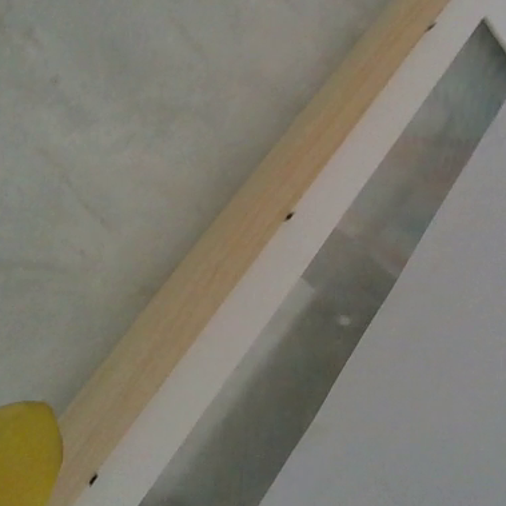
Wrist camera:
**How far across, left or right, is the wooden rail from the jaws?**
left: 1.5cm

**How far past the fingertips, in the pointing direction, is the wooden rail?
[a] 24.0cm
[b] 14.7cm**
b

